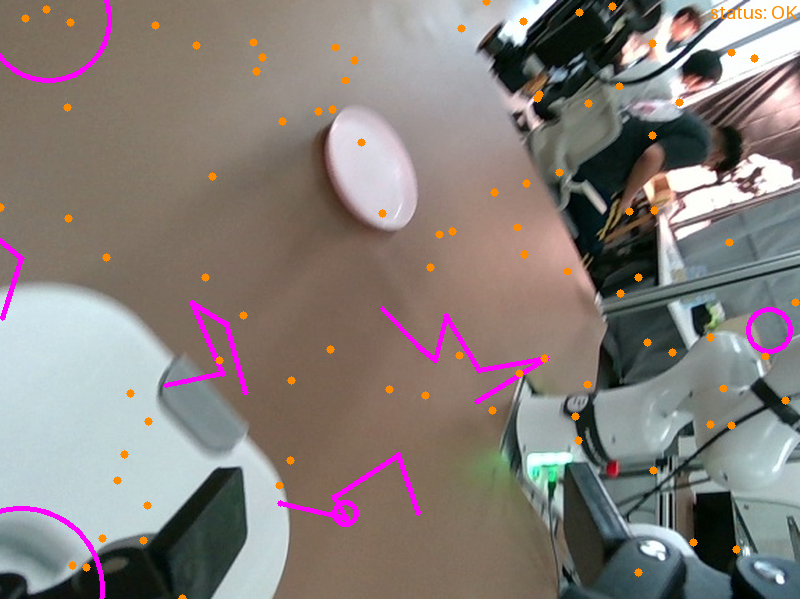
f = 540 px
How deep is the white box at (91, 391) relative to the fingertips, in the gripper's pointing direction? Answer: about 4.5 inches
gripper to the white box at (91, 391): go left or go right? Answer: left
